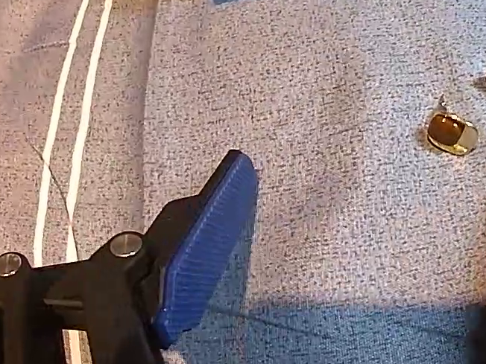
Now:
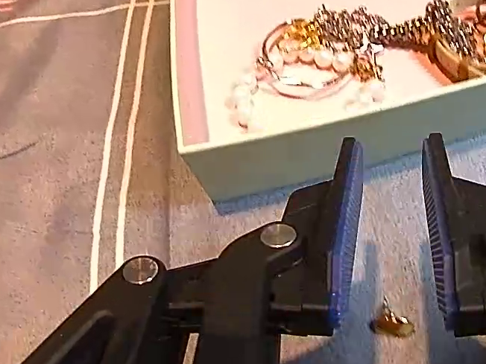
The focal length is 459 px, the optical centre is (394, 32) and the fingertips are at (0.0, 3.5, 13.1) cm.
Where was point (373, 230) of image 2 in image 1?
[400, 12]
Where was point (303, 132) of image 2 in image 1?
out of view
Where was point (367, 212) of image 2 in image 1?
out of view
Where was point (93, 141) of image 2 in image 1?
out of view
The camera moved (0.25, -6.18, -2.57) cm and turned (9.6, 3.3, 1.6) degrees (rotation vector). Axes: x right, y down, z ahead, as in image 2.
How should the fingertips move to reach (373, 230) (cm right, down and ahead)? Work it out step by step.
Match in image 1: (400, 12)
Lens distortion: too large to triangulate
Depth by eye ≈ 17.9 cm
Right of the camera ≈ -0.9 cm
Down from the camera ≈ 8.3 cm
Offset = (right, down, depth) - fingertips = (-0.9, 8.3, 17.9) - (0.0, 3.5, 13.1) = (-0.9, 4.8, 4.8) cm
Between the fingers? no
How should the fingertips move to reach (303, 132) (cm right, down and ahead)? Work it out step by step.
Match in image 1: out of view, so can't triangulate
Depth by eye ≈ 16.0 cm
Right of the camera = (x - centre x) · depth / focal length = (303 - 394) · 16.0 / 459 = -3.2 cm
Down from the camera = (y - centre y) · depth / focal length = (132 - 32) · 16.0 / 459 = 3.5 cm
Offset = (right, down, depth) - fingertips = (-3.2, 3.5, 16.0) - (0.0, 3.5, 13.1) = (-3.2, 0.0, 2.9) cm
Between the fingers? no
